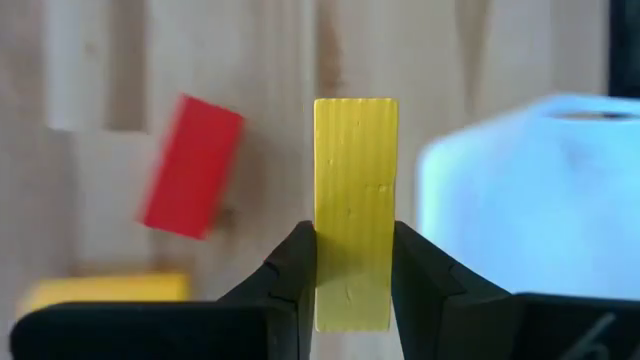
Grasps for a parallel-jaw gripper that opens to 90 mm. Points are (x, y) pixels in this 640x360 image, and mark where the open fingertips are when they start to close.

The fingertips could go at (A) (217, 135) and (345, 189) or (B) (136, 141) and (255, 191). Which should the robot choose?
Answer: B

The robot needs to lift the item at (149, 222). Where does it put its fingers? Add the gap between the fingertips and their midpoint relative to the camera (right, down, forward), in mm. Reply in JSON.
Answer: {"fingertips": [[146, 153], [247, 184]], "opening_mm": 52, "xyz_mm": [-64, -7, 167]}

